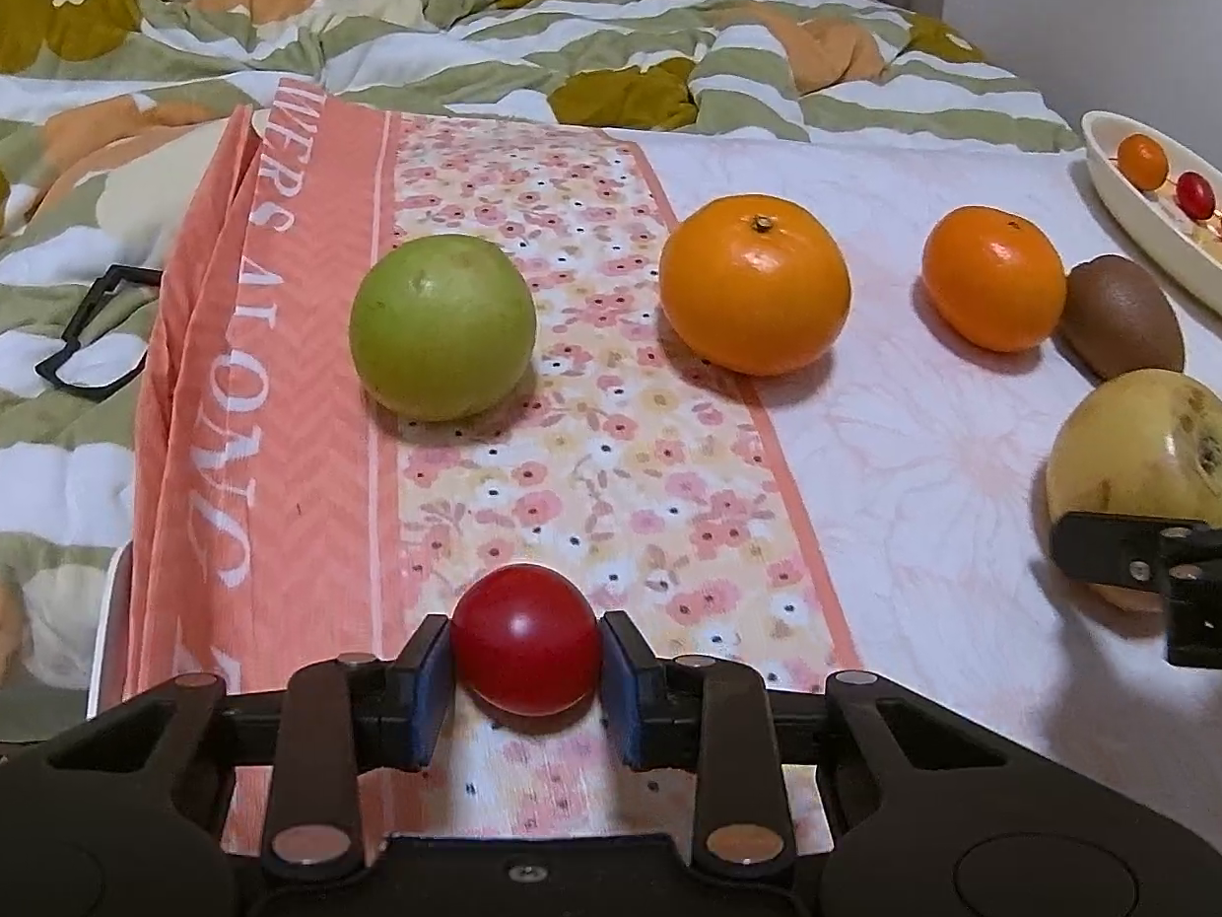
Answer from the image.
Operator: Relative to the small round cherry tomato @ (525, 634), which way is the large orange @ (755, 283) in the photo: right or left?
Robot: Right.
Operator: which way does the small round cherry tomato @ (525, 634) need to move to get to the kiwi? left or right?
Robot: Right.
Operator: Is the round green apple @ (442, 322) less than 12 cm wide?
Robot: Yep.
Operator: To reach the round green apple, which way would the kiwi need to slide across the image, right or left?
Robot: Left.
Operator: does moving the small round cherry tomato @ (525, 634) to the kiwi mean bringing it closer to the camera or farther from the camera?
Robot: Farther.
Operator: The large orange @ (755, 283) stays where it is. Does the small round cherry tomato @ (525, 634) need to move up or down in the image to get there?
Robot: Up.
